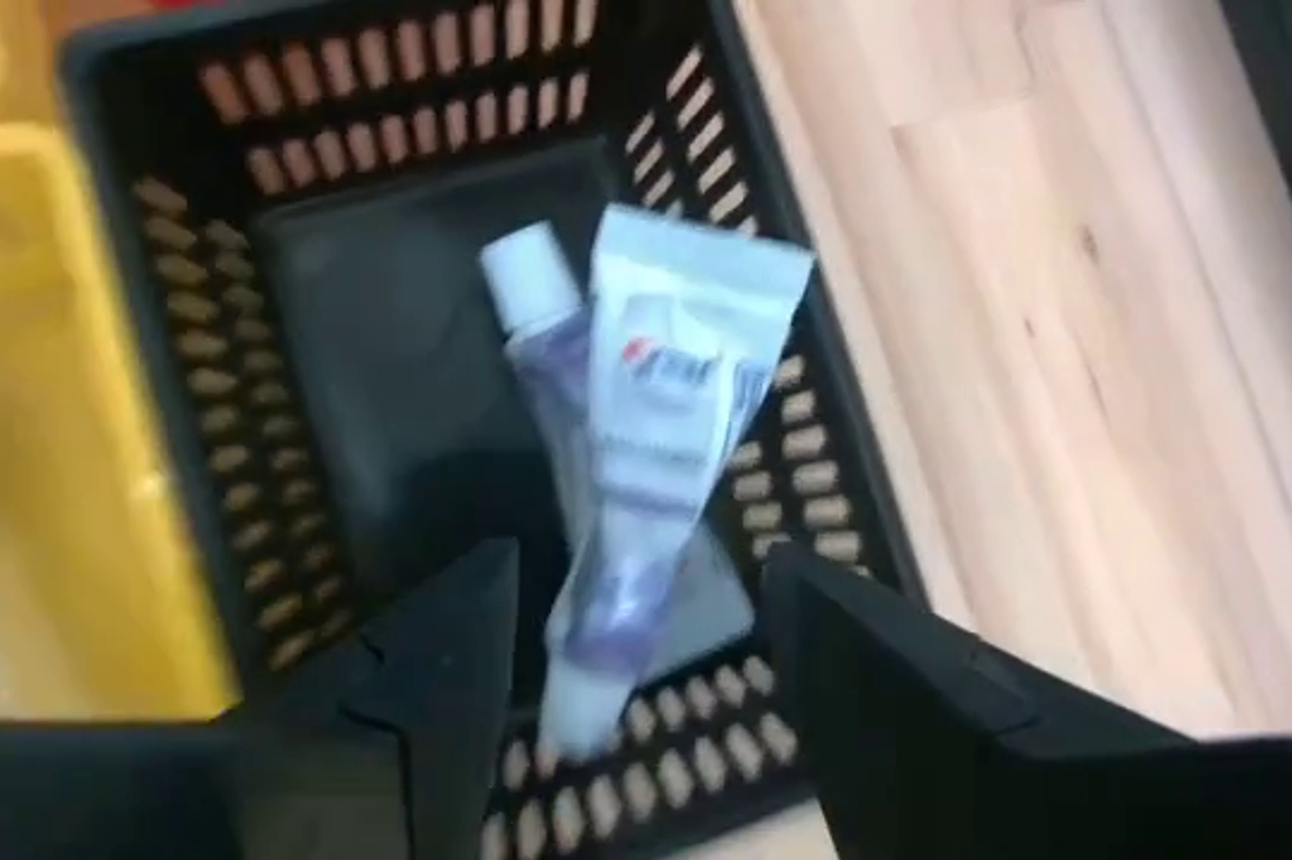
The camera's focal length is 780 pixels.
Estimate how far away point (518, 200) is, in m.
0.182
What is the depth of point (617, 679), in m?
0.145
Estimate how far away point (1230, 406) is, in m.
0.208
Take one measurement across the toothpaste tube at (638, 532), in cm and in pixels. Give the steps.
Physical size ≈ 10.2 cm
Edge pixels: (587, 754), (709, 229)
Size in the image = sqrt((709 - 587)^2 + (754 - 229)^2) = 539 px
